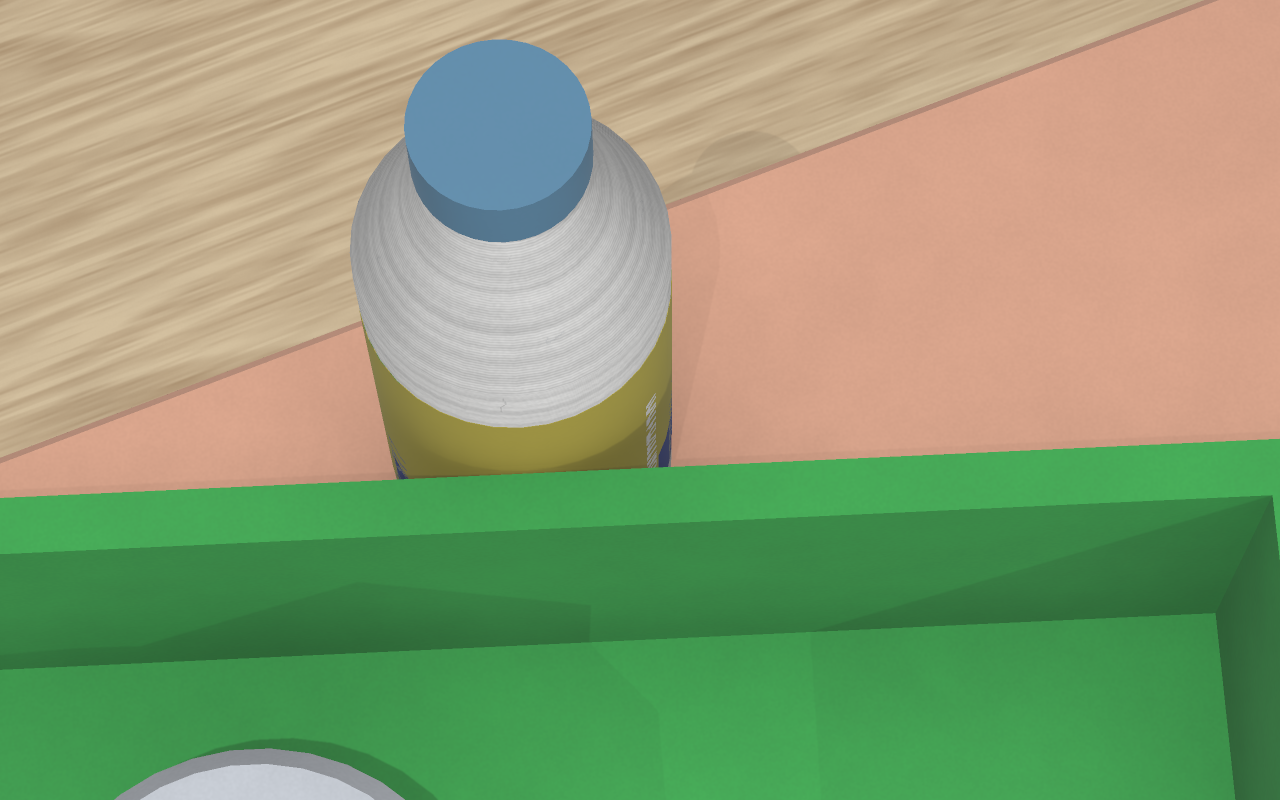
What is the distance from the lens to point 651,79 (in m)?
1.572

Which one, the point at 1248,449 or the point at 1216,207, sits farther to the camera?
the point at 1216,207

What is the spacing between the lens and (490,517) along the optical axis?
2.118ft

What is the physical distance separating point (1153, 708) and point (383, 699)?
0.151m

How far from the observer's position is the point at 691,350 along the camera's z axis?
737 mm

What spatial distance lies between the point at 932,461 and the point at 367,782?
0.397 ft

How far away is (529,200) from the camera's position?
0.572 metres

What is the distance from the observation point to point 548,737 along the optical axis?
2.315 ft

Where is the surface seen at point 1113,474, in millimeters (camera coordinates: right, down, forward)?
(85, 13, 647)

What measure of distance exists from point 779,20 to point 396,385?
38.07 inches

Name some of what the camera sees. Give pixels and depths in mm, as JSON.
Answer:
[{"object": "bottle", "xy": [514, 278], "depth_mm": 594}]

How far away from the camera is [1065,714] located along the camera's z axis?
0.706m

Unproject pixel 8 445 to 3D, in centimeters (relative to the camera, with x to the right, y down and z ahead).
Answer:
(-26.5, 1.9, 151.6)

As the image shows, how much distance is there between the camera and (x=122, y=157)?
1.561 meters

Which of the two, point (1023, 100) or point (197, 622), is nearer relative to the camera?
point (197, 622)

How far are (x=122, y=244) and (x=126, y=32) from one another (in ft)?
0.330

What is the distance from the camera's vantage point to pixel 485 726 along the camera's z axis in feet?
2.318

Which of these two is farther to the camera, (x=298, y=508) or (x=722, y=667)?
(x=722, y=667)
